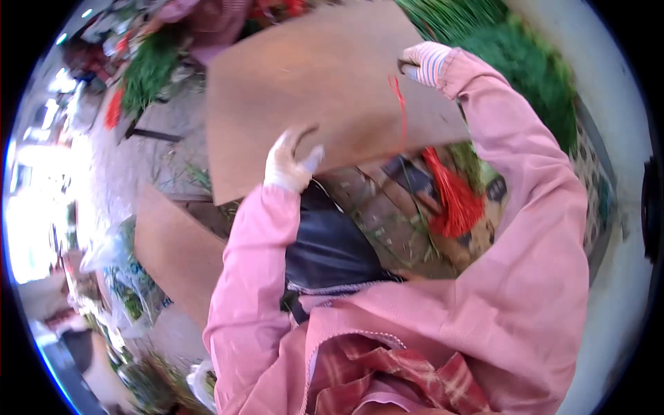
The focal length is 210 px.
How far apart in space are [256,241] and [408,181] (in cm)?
65.2

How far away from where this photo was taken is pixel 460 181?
72.7cm

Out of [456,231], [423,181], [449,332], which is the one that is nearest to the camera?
[449,332]

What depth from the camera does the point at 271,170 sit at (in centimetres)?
30.0

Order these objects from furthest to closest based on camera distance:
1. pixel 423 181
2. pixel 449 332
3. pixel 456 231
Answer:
pixel 423 181
pixel 456 231
pixel 449 332

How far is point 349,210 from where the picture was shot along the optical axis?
2.697 ft

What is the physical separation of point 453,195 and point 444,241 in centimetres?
18.6

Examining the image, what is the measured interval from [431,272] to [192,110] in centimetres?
153.8

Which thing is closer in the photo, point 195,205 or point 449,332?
point 449,332

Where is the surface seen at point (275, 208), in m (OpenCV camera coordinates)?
(-0.083, -0.003, 0.292)

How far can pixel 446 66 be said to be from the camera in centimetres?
20.0

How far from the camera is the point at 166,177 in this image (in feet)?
3.31

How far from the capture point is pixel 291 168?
0.973 feet

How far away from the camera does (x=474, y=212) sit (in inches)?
27.78

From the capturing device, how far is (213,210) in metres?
1.03

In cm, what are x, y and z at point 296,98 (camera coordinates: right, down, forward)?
(-8.3, -24.3, 41.0)

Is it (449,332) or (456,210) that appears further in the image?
(456,210)

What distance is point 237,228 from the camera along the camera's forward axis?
288 mm

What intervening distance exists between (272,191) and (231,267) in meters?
0.12

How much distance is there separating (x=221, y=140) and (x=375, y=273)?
462 mm

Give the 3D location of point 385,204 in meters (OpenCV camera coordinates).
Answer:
(0.197, -0.022, 0.808)

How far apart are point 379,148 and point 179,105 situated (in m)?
1.36
